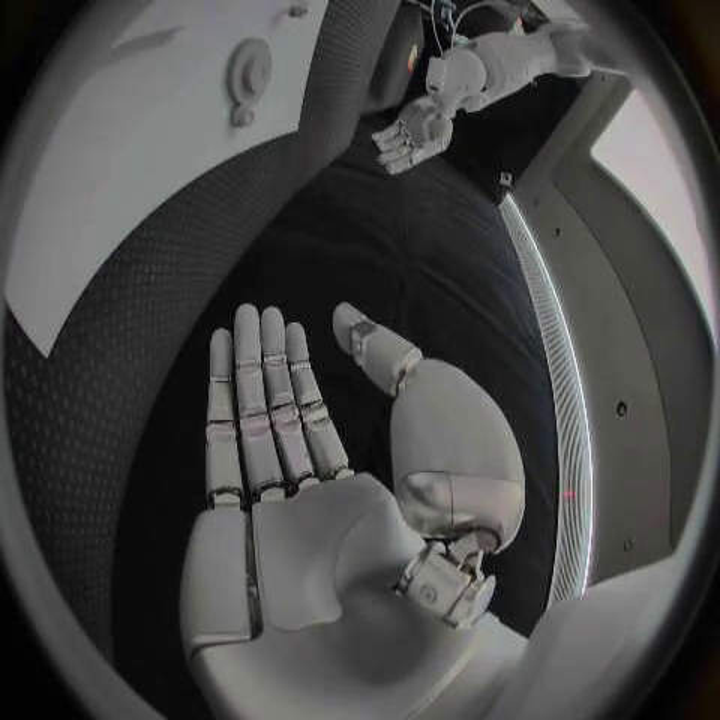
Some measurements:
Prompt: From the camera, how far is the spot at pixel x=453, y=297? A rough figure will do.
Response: 91 centimetres

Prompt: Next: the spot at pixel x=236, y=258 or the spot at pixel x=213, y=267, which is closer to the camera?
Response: the spot at pixel x=213, y=267

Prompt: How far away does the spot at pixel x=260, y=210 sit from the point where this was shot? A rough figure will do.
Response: 28 centimetres

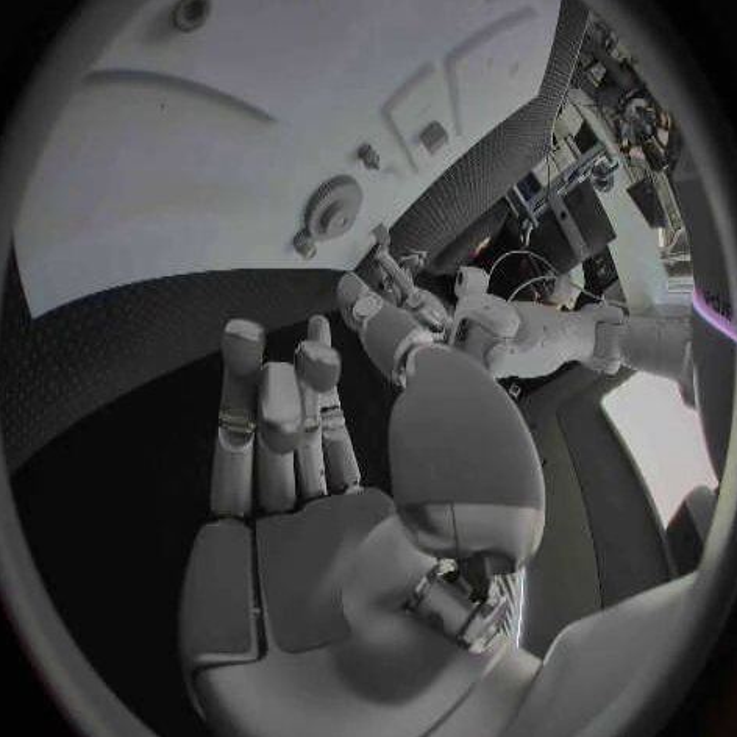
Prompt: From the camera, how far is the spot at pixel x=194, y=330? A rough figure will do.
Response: 18 centimetres

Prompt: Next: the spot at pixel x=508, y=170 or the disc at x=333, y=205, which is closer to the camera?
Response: the disc at x=333, y=205

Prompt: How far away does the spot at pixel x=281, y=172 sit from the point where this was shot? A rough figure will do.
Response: 12 centimetres

